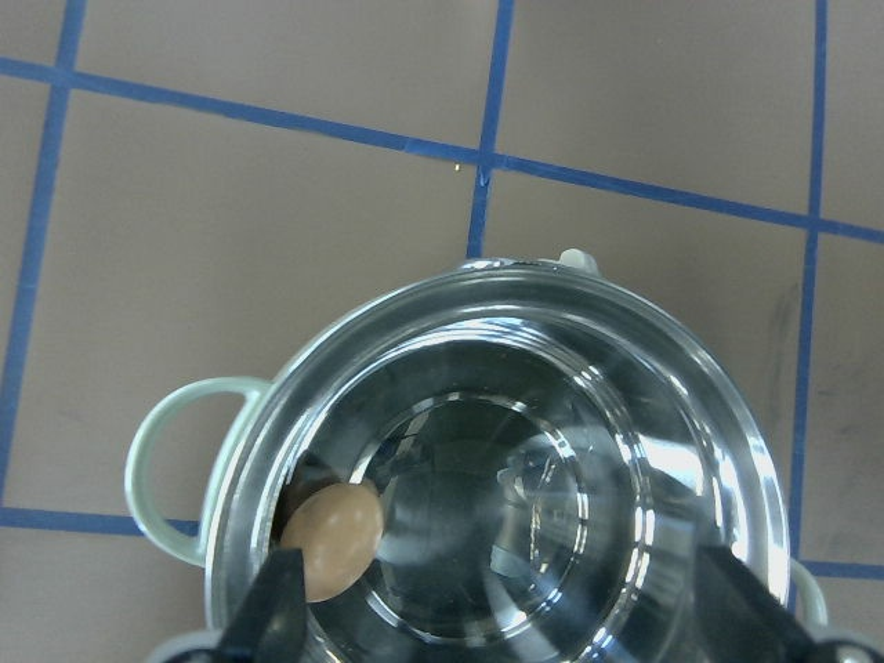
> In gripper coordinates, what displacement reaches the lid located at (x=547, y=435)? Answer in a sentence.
Measured from the fingertips in the end effector's frame, the lid located at (x=547, y=435) lies 1.7 inches right, 0.8 inches down and 7.7 inches forward.
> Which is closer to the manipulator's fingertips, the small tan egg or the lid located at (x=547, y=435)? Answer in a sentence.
Of the small tan egg and the lid, the manipulator's fingertips sit nearer to the small tan egg.
